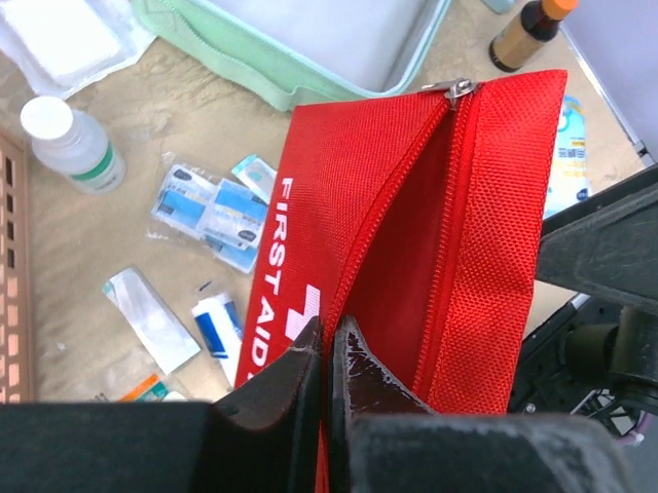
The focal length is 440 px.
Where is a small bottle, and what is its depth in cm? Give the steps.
Position in the image: (71, 144)
Edge pixels: (54, 170), (91, 117)
Size in the image = sqrt((91 - 54)**2 + (170 - 117)**2) = 65 px
Real size ~ 4.3 cm
Distance from the camera = focal length * real size / size in the image = 440 * 4.3 / 65 = 29.1 cm
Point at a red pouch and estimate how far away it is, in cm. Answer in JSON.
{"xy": [401, 240], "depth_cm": 14.4}
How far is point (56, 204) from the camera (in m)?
0.352
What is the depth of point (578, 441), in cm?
3.3
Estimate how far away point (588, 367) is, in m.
0.408
